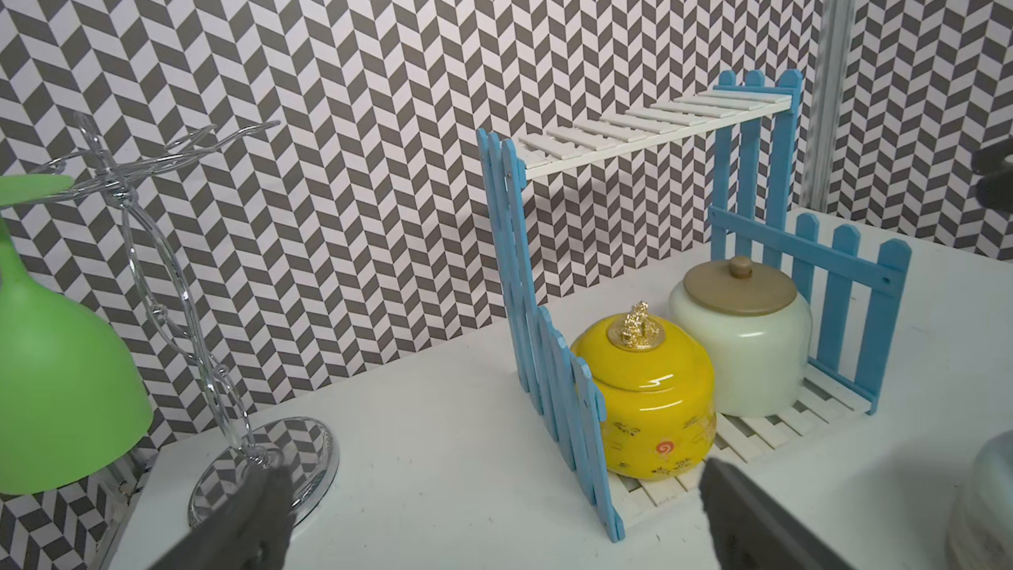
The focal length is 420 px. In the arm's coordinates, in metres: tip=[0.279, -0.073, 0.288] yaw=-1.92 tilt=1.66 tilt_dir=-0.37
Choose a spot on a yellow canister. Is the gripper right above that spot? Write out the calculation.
Yellow canister: pixel (647, 362)
Spot straight below the gripper: below the picture
Gap right in the picture ≈ 0.120 m
Gap up in the picture ≈ 0.230 m
Picture right, in the arm's axes = (cos(yaw), sin(yaw)) = (cos(-1.92), sin(-1.92)) = (-0.342, -0.940)
Picture up, in the arm's axes = (-sin(yaw), cos(yaw)) = (0.940, -0.342)
Move = gap right × picture right + gap up × picture up = 0.120 × (-0.342, -0.940) + 0.230 × (0.940, -0.342) = (0.175, -0.191) m
Target = tip + move = (0.279, -0.073) + (0.175, -0.191) = (0.454, -0.264) m
Length of the move = √(0.175² + (-0.191)²) = 0.259 m
Lined up (within 0.02 m)? 0.259 ≥ 0.02, so no
